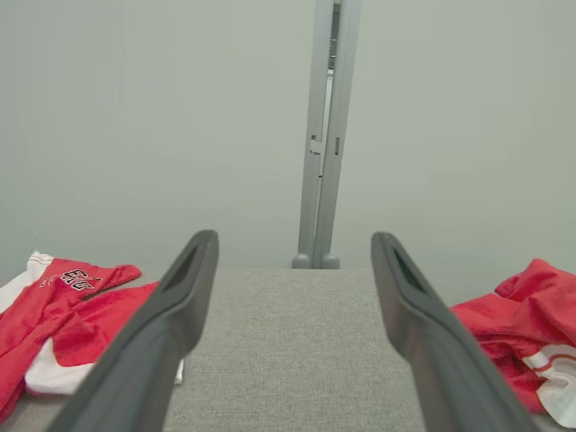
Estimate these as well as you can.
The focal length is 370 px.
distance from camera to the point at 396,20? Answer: Around 685 mm.
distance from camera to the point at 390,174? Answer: Around 787 mm.
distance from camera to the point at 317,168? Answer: Around 771 mm.
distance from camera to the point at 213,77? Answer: Around 692 mm.
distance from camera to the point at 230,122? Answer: Around 722 mm.
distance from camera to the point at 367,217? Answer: Around 819 mm.
